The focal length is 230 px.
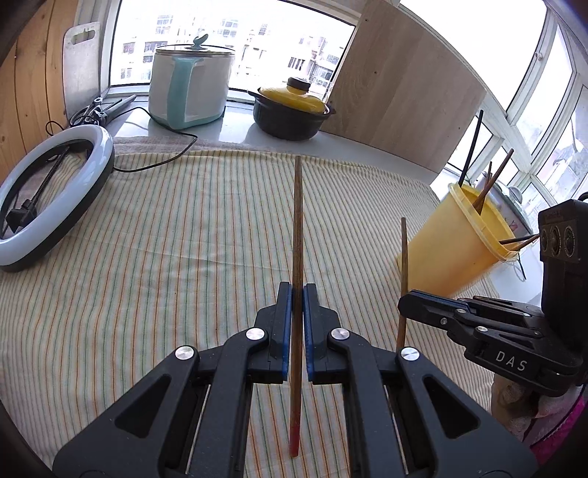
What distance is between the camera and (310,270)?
0.24 metres

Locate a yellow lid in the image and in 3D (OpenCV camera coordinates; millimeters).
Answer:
(288, 97), at (-12, -258, 378)

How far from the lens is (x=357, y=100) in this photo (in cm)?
49.2

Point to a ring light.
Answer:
(47, 198)

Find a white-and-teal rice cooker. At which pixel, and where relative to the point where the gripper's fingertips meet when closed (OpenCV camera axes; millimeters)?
[189, 88], offset (-168, -265, 150)

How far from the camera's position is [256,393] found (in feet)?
0.47

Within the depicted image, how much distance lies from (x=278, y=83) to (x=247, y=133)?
0.433 ft

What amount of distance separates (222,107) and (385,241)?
39.5 cm

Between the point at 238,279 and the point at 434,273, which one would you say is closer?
the point at 238,279

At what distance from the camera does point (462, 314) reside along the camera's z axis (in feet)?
0.34

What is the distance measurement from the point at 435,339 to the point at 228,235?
0.951ft

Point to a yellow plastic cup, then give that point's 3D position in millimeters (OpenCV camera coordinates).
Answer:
(459,242), at (175, 11, 194)

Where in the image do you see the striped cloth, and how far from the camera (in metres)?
(183, 238), 0.213 metres

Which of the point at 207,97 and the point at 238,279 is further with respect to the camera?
the point at 207,97

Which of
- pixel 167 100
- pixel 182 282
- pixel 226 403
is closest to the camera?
pixel 226 403

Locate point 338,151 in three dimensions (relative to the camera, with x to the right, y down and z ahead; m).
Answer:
(0.099, -0.184, 0.487)

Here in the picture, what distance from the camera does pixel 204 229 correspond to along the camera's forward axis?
229mm

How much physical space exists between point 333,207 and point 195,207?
0.19m

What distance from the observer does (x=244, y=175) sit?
1.014 feet

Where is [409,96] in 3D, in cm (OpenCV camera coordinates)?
(32.4, -38.2, 49.3)

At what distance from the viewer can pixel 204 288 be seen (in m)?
0.19

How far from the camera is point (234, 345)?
0.07m

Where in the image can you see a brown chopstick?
(297, 235)
